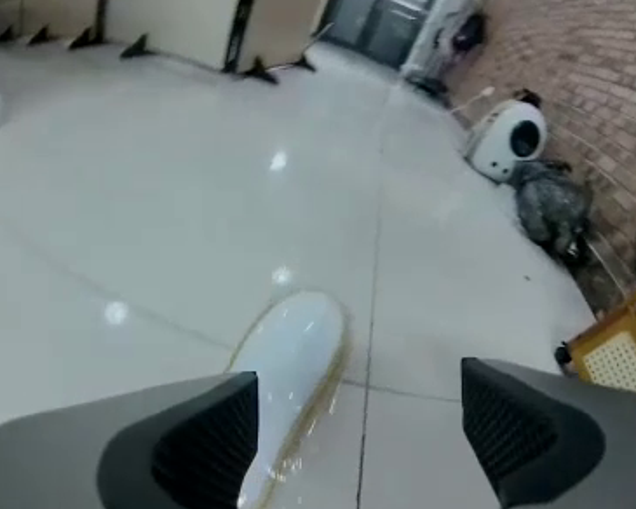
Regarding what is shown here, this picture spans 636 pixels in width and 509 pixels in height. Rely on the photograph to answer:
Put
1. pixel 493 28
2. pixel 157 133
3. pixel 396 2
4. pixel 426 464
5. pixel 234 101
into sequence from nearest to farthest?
pixel 426 464
pixel 157 133
pixel 234 101
pixel 493 28
pixel 396 2

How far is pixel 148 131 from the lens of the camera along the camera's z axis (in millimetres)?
458

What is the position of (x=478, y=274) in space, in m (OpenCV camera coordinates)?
(0.321, 0.044, 0.471)

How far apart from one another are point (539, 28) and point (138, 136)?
2.426m

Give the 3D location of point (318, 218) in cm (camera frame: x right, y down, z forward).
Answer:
(-0.1, -6.0, 44.1)

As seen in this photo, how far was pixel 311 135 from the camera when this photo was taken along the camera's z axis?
24.45 inches

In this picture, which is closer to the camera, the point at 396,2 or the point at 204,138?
the point at 204,138

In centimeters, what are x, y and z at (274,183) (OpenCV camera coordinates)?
(-8.0, -12.6, 46.6)

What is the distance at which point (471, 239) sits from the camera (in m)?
0.547

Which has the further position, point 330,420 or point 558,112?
point 558,112

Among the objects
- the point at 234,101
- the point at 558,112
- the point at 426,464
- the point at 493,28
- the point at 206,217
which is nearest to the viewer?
the point at 426,464

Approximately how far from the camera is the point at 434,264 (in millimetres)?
450

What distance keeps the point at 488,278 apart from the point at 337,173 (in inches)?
15.38

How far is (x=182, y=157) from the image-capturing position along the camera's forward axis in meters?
0.439

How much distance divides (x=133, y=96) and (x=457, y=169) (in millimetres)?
997

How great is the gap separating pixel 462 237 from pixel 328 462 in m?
0.511

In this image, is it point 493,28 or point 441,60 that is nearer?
point 493,28

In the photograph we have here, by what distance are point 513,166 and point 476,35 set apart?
2342mm

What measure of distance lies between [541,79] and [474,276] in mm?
1600

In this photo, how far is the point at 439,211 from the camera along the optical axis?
57.9 centimetres

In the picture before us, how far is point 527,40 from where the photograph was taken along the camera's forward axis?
122.3cm

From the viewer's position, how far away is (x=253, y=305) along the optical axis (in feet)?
1.021

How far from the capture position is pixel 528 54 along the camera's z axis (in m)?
1.191
